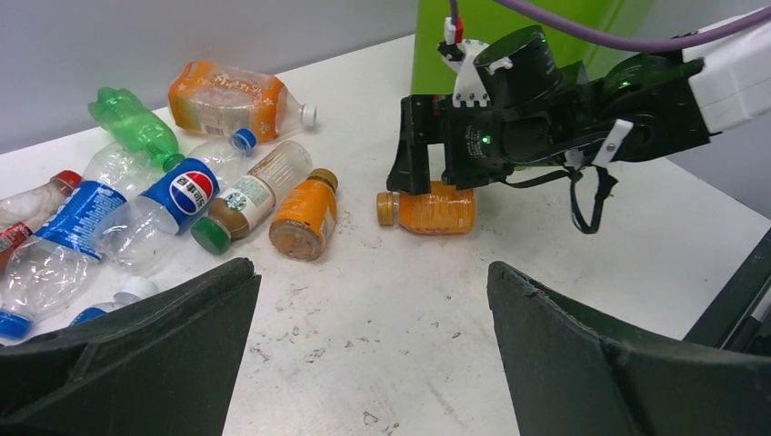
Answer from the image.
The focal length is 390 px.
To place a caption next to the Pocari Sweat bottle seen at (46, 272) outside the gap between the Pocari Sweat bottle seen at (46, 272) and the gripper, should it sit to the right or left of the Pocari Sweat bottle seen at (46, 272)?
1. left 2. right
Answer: 1
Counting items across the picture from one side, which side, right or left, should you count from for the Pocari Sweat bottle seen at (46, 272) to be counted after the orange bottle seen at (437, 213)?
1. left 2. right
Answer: 2
